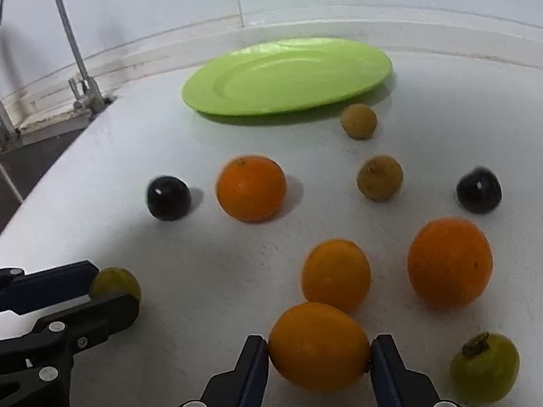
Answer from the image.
Query: Does dragging the tap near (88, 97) leftward take it away from the middle of the image?
a) yes
b) no
Result: a
Query: If the camera image were flipped horizontally, on which side of the small green fruit near (486, 365) would the tap appear, right or left?
a) left
b) right
Result: b
Query: Which side of the small green fruit near (486, 365) would you tap to send it away from the middle of the picture, right or left?
a) right
b) left
Result: b
Query: With a dark bar growing down from the image's top, would the tap stay uncovered longer than the small green fruit near (486, 365)?
a) no
b) yes
Result: a
